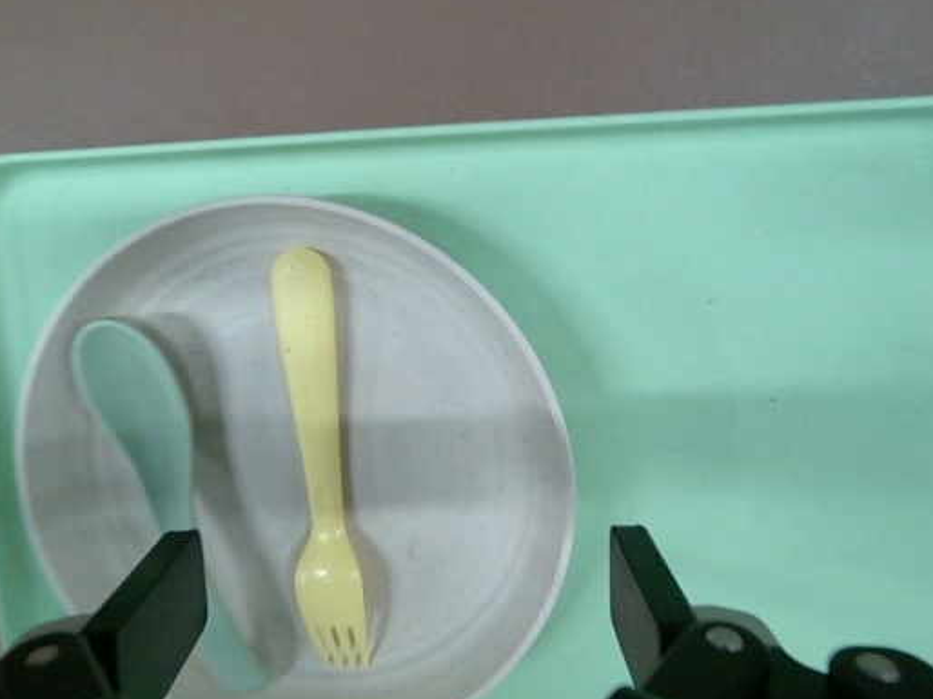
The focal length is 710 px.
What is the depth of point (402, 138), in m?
0.237
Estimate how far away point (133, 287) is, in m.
0.248
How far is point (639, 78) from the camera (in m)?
0.230
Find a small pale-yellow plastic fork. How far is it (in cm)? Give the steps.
Position in the image: (316, 447)
Edges: (294, 249), (337, 664)
Apparent size = √((337 − 294)² + (664 − 249)²) = 417 px
Physical size ≈ 15.5 cm
Distance = focal length × physical size / apparent size = 710 × 15.5 / 417 = 26.4 cm
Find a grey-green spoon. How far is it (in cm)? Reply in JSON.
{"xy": [144, 413], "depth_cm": 24.9}
